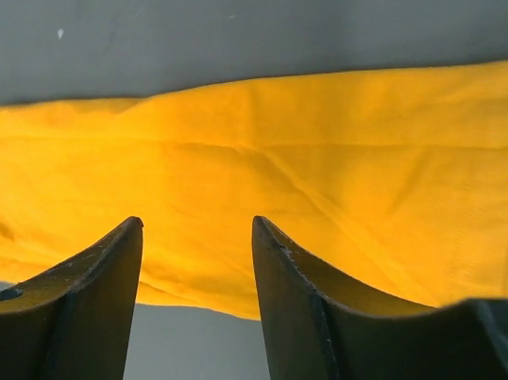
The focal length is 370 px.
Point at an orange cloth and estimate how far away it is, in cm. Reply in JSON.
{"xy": [379, 166], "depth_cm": 19.0}
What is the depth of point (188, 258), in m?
0.261
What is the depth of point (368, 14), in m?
0.189
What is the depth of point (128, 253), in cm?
11.9
